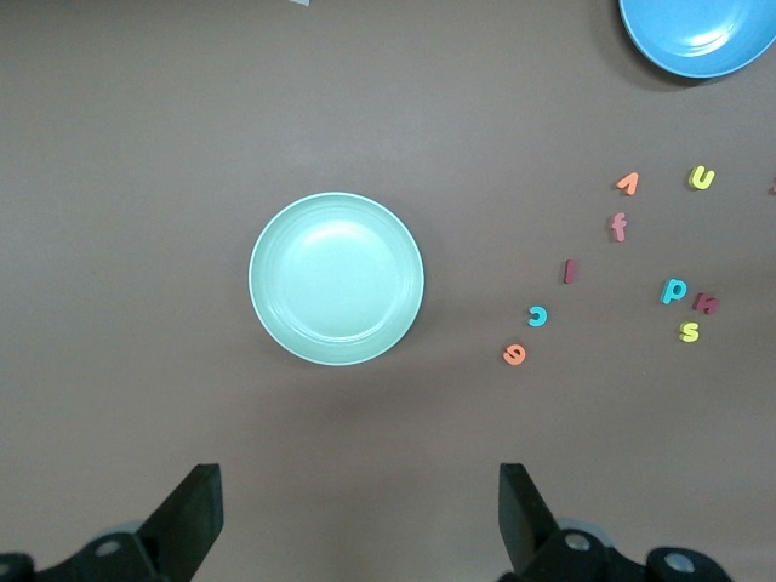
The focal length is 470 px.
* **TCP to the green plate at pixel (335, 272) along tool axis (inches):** 15.4
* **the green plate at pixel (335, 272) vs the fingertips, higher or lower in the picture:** higher
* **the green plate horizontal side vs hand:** left
